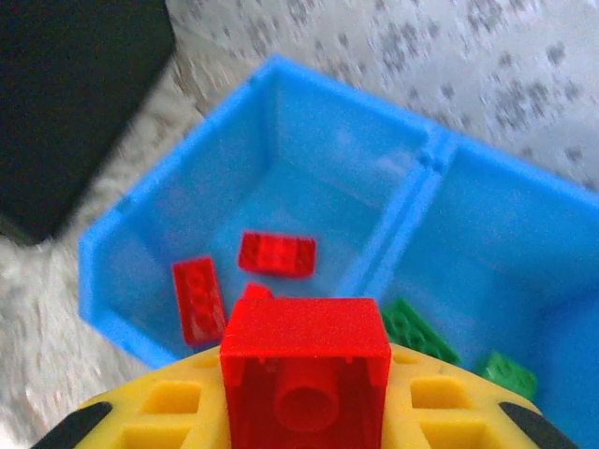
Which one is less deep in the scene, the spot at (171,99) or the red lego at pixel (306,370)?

red lego at pixel (306,370)

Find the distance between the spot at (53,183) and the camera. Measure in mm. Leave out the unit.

301

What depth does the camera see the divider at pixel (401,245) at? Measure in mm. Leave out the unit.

212

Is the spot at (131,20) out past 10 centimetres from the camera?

Yes.

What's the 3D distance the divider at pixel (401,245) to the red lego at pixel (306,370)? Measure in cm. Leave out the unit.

16.1

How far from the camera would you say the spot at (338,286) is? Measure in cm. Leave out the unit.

31.2

